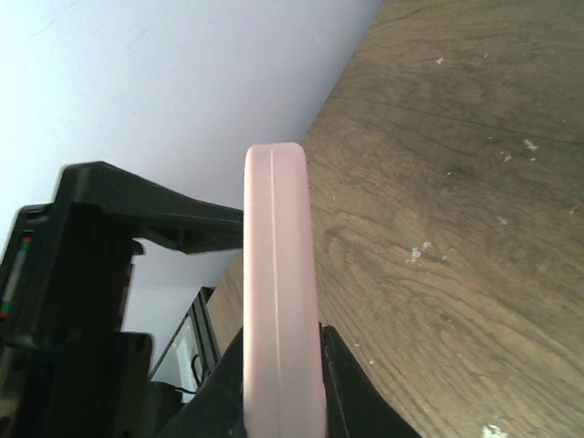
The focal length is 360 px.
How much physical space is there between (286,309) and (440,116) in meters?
0.399

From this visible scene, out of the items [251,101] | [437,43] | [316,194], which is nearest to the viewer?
[437,43]

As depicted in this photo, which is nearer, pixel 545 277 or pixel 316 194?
pixel 545 277

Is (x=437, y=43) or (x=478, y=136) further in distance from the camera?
(x=437, y=43)

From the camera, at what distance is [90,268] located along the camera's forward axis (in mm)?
142

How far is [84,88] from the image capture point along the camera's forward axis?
0.546 meters

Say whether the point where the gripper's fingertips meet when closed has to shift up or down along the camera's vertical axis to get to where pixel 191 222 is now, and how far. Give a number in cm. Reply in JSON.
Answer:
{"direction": "up", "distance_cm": 3.3}

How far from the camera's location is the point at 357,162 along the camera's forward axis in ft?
1.610

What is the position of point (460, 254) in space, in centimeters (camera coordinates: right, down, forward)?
(15.4, 3.2, 32.1)

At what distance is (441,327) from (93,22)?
60.7cm

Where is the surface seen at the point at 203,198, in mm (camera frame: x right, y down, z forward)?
(-167, -40, 689)

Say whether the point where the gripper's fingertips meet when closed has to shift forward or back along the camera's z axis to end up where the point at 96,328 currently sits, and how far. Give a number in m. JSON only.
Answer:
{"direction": "forward", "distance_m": 0.049}

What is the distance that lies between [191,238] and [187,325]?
0.645m

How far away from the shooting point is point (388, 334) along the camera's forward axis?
35.1 centimetres

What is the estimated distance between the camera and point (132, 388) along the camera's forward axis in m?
0.155

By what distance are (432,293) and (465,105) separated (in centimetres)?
20.4

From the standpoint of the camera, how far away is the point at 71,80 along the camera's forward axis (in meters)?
0.536

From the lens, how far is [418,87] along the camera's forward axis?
0.449 meters

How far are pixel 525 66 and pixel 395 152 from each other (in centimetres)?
15.3

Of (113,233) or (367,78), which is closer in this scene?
(113,233)

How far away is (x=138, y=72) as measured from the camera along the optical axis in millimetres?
564

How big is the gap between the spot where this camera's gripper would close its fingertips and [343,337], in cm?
32.2

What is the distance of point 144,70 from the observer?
566 mm

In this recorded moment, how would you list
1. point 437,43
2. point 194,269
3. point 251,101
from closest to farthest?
point 437,43 < point 251,101 < point 194,269

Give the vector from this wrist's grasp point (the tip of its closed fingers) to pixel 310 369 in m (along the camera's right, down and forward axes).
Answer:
(0.002, -0.008, -0.033)

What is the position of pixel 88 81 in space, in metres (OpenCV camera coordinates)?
(-0.311, -0.212, 0.545)

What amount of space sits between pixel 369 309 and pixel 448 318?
0.301 ft
